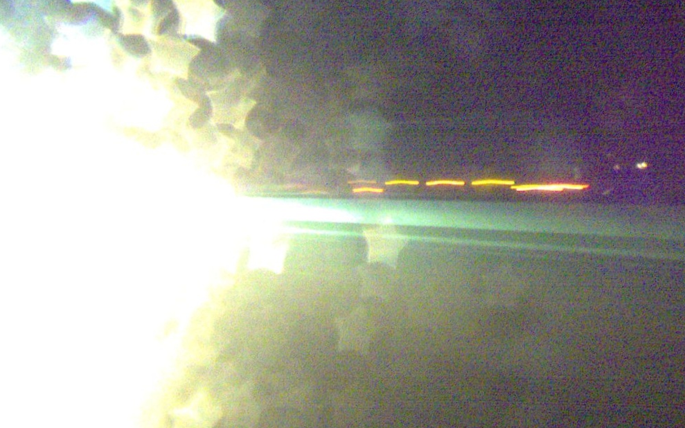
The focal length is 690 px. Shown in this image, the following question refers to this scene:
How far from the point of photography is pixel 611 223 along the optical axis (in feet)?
40.9

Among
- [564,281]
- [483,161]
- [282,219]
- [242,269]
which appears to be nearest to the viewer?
[564,281]

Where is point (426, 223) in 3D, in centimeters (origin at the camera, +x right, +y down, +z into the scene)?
(195, 21, 1590)

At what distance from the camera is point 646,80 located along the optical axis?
4471 centimetres

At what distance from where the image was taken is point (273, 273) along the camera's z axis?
11290 mm

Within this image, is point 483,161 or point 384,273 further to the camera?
point 483,161

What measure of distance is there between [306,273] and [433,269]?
2.04 m

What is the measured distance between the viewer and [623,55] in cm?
4516

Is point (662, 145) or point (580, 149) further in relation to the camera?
point (662, 145)

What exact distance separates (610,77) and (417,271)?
4006cm

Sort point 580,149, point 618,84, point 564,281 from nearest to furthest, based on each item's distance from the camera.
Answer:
point 564,281, point 580,149, point 618,84

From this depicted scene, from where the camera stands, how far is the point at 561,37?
62730mm

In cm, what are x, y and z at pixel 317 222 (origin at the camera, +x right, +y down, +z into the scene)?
(-64, 23, 1878)

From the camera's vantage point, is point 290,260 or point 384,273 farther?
point 290,260

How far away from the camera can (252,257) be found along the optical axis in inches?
539

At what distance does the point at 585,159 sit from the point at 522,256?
1539cm

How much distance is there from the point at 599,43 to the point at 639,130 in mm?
18382

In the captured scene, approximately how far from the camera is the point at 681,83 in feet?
144

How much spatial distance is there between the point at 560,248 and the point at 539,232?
0.70 metres

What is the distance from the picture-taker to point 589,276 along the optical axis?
9876 millimetres

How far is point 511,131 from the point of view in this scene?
93.3ft

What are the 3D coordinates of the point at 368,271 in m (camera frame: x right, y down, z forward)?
(0.44, 0.90, 11.21)

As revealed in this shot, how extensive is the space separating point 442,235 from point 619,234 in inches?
165
